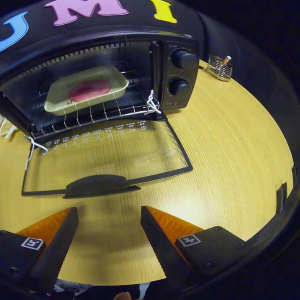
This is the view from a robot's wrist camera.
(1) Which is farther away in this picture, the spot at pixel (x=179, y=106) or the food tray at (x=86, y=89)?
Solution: spot at pixel (x=179, y=106)
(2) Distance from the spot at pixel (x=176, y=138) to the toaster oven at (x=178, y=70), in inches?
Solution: 5.3
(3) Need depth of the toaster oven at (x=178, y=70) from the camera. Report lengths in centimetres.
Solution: 18.3
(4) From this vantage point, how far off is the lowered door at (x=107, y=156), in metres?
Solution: 0.228
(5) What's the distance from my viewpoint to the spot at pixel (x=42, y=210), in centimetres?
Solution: 16.4
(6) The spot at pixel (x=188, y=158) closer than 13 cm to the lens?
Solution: no
